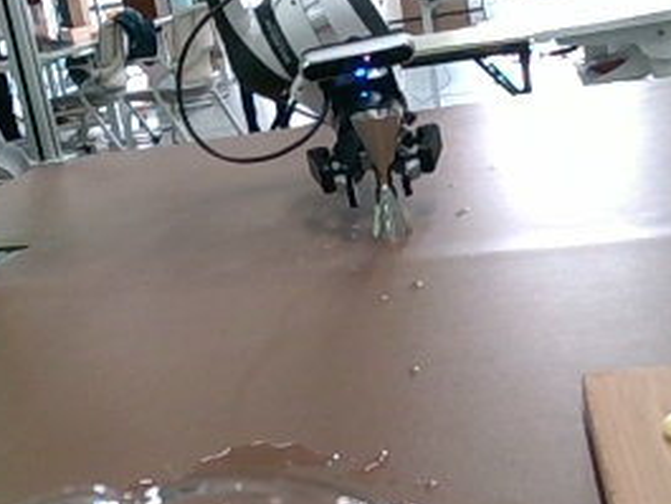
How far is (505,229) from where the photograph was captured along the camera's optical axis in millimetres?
894

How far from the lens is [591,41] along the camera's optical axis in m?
2.56

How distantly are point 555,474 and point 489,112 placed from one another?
103.5cm

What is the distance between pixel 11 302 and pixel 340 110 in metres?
0.37

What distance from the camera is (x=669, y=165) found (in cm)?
101.7

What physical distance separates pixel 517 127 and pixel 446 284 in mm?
607

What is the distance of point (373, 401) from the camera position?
600mm

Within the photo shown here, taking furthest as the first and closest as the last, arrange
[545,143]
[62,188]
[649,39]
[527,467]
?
[649,39] > [62,188] > [545,143] > [527,467]

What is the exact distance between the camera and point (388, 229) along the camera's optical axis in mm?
937

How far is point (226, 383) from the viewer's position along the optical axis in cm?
66.0

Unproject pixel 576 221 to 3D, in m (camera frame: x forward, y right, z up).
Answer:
(0.885, 0.214, 0.027)

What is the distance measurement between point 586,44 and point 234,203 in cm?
166.8

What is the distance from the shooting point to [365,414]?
58.2 centimetres

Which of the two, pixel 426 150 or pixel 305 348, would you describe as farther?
pixel 426 150

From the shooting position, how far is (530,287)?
0.74 m

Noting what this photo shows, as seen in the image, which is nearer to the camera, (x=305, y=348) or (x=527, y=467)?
(x=527, y=467)

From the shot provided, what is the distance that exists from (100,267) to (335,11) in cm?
37.6

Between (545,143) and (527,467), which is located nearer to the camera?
(527,467)

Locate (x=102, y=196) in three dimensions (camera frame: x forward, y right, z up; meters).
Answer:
(1.329, -0.318, 0.076)

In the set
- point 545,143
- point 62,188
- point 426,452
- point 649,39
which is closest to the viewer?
point 426,452

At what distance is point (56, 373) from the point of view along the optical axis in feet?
2.37

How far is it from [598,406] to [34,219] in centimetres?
93.6

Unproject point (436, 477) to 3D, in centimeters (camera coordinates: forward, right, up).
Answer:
(50.2, 5.2, -11.6)
